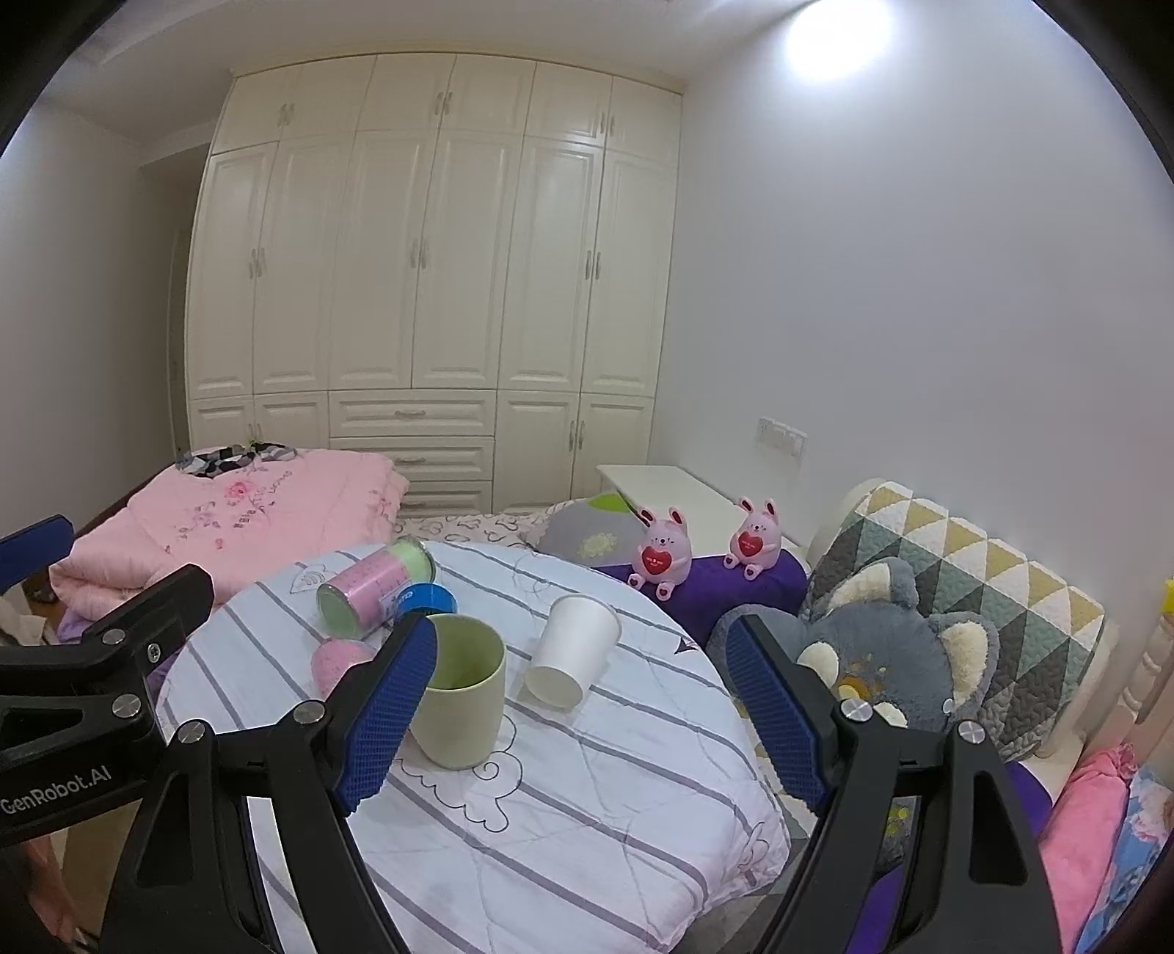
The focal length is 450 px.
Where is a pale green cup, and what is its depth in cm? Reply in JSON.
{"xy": [459, 690], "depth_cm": 24.6}
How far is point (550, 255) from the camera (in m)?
1.847
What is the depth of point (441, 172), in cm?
155.6
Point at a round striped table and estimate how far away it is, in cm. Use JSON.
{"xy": [558, 808], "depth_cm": 26.4}
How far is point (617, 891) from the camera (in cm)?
20.2
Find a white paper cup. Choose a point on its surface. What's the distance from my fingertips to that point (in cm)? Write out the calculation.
Where the fingertips would meet: at (582, 628), depth ≈ 12.9 cm
White paper cup: at (573, 650), depth ≈ 36.3 cm
Forward = object depth - fingertip depth = 36.3 - 12.9 = 23.4 cm
Right of the fingertips ≈ -0.6 cm
Down from the fingertips ≈ 8.6 cm
Straight-line distance = sqrt(forward^2 + right^2 + down^2) = sqrt(23.4^2 + (-0.6)^2 + 8.6^2) = 24.9 cm
